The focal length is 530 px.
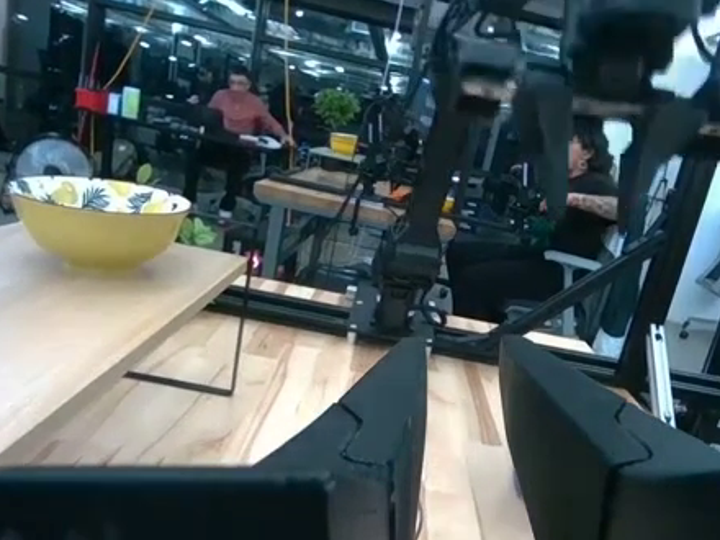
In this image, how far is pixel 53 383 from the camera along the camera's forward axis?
0.27 m

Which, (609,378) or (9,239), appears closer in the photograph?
(9,239)

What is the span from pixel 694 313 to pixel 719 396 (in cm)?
357.1

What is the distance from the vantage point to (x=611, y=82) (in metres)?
0.30

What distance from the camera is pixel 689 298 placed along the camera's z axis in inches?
147.52

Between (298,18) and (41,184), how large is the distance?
3826 mm

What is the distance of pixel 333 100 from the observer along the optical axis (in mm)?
3680

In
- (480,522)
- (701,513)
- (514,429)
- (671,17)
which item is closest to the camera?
(701,513)

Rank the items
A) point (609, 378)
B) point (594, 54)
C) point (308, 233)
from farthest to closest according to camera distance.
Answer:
point (308, 233), point (609, 378), point (594, 54)

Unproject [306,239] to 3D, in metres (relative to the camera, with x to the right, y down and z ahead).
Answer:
(-0.262, -0.155, 2.760)

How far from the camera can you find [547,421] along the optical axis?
0.250ft

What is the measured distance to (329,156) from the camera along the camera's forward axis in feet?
8.92

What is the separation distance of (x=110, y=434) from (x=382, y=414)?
18.97 inches

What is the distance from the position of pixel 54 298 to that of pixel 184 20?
4.10 metres

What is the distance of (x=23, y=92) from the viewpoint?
420.2 cm

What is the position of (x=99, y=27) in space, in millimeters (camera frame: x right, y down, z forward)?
(-1836, -1728, 3961)

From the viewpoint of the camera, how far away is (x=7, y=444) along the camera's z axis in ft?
0.73

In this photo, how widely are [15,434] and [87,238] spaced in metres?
0.19

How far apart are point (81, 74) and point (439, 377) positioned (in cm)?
426.5

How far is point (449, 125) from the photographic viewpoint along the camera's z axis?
63.6cm

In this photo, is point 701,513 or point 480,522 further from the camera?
point 480,522

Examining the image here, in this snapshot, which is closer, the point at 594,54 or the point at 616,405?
the point at 616,405

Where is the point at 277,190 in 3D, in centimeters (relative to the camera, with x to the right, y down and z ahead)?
(-32.3, -31.8, 217.2)
